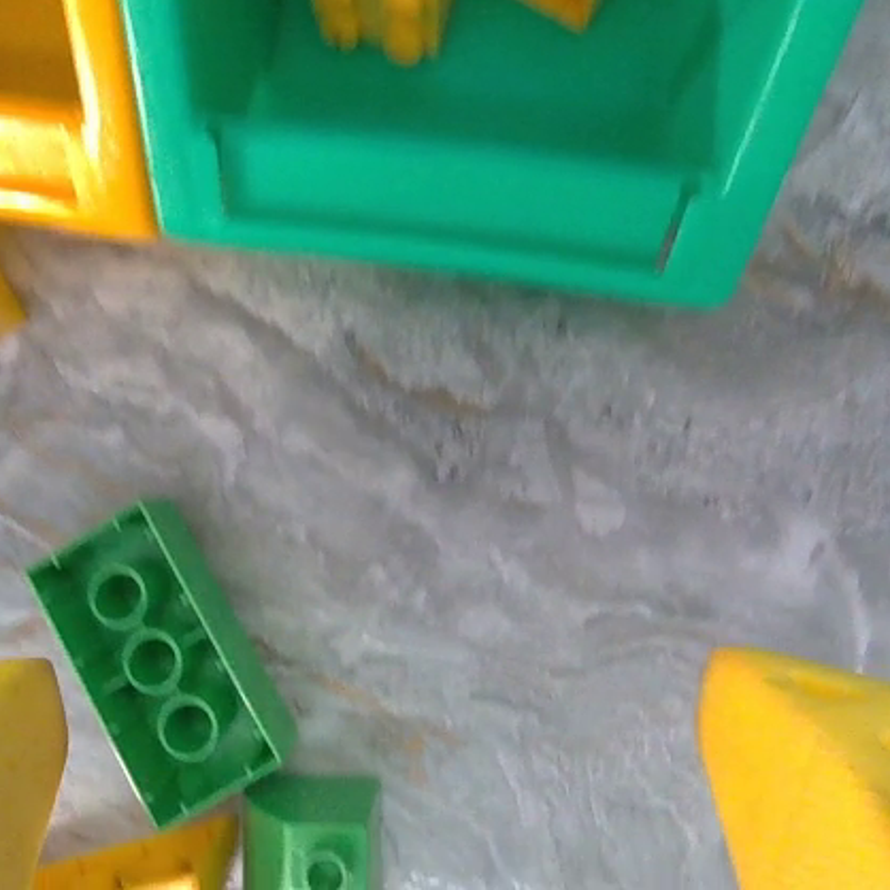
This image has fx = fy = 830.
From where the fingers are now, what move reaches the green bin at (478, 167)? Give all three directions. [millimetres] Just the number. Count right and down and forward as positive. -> 19, -41, 92
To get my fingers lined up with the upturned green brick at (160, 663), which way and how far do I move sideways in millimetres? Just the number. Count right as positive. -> -48
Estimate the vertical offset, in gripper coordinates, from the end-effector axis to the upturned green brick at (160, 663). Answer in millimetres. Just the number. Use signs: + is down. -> 65
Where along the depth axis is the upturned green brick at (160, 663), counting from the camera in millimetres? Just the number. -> 186
